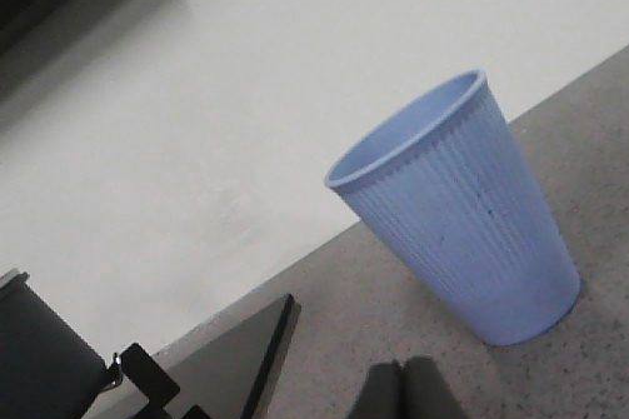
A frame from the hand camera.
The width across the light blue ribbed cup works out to 64 millimetres.
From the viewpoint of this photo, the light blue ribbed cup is 232 millimetres away.
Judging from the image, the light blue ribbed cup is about 123 millimetres long.
